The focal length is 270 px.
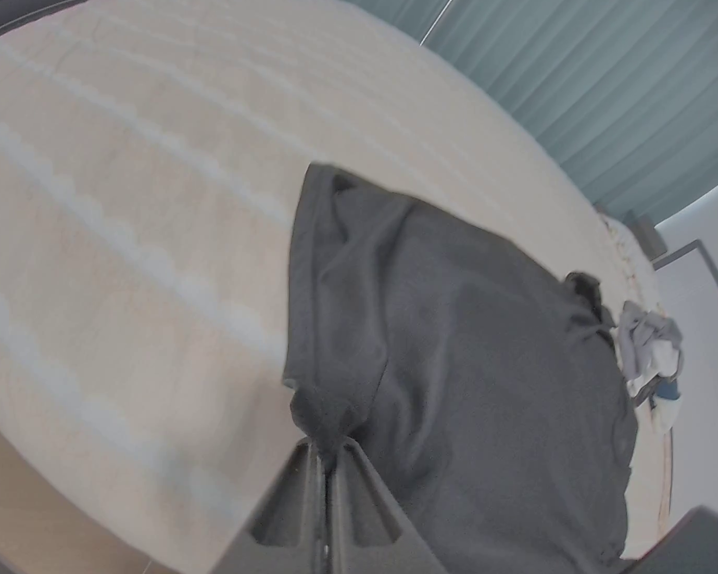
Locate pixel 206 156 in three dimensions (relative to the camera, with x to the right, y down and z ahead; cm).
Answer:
(-10.3, -9.3, 16.0)

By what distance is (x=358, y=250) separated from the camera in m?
0.172

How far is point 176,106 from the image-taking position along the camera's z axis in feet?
0.543

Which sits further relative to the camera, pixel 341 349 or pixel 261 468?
pixel 341 349

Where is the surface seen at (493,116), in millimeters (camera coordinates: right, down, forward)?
(419, -518, 714)

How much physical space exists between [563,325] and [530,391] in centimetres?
12.0

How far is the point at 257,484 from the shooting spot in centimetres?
9.7

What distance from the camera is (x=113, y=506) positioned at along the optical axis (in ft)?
0.214

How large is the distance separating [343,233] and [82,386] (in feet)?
0.550

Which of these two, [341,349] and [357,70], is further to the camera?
[357,70]

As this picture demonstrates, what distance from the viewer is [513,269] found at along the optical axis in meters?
0.260

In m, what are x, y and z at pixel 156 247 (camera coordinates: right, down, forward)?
(-0.106, -0.022, 0.119)

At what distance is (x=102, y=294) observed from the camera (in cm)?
9.5

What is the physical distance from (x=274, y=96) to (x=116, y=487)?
1.047 ft

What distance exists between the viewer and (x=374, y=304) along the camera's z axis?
0.522 feet

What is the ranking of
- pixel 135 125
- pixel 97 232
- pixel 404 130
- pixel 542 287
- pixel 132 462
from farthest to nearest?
pixel 404 130, pixel 542 287, pixel 135 125, pixel 97 232, pixel 132 462

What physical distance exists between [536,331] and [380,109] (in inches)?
12.21

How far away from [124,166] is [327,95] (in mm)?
233

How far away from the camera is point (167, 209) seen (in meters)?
0.130

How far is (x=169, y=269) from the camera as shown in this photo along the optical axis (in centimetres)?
11.8

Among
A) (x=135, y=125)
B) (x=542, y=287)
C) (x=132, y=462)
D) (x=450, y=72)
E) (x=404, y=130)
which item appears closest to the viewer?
(x=132, y=462)

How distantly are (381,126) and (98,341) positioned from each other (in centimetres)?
32.6

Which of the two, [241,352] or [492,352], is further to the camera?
[492,352]
